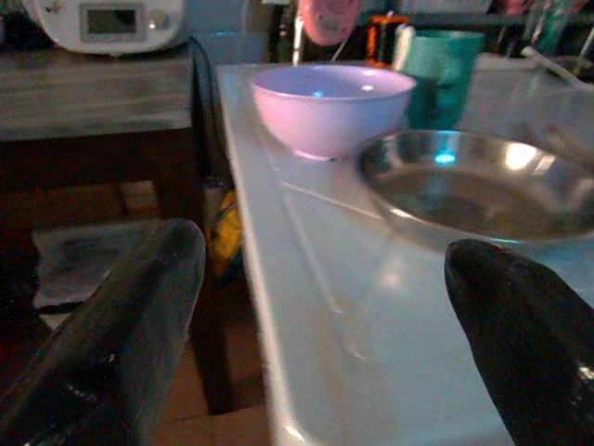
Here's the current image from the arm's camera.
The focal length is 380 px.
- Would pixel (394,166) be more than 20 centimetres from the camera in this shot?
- yes
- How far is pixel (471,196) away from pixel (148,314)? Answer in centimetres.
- roughly 25.8 centimetres
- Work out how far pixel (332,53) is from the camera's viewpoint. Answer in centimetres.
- About 75.6 centimetres from the camera.
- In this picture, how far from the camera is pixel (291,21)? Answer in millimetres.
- It's 727 millimetres away.
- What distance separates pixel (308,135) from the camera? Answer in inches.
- 11.6 inches.
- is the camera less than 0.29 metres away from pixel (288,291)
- yes
